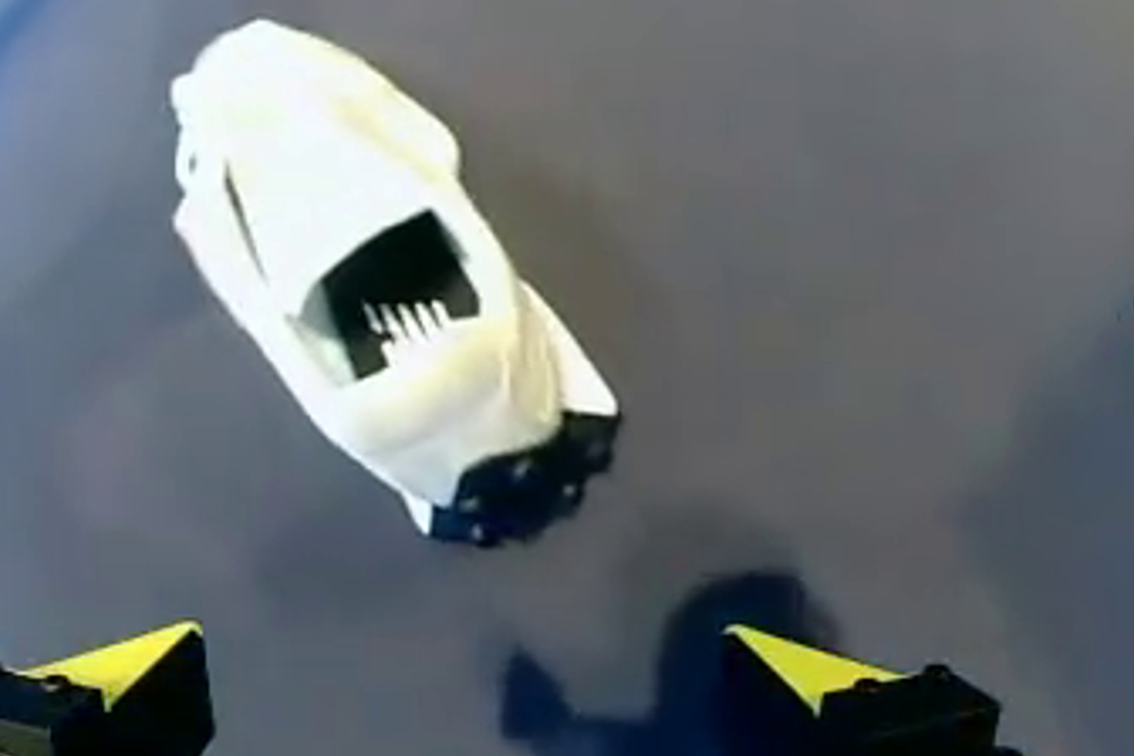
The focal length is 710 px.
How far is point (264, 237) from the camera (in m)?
0.24
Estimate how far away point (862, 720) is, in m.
0.07
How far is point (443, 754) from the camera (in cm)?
26.8
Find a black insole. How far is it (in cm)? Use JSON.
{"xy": [399, 268], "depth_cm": 25.4}
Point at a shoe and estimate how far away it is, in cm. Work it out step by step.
Position in the image: (332, 227)
Endpoints: (275, 367), (478, 211)
Span in pixels = sqrt((478 - 275)^2 + (367 - 211)^2) = 256 px
Real span: about 8.6 cm
Distance from the camera = focal length * real span / span in pixels = 710 * 8.6 / 256 = 23.9 cm
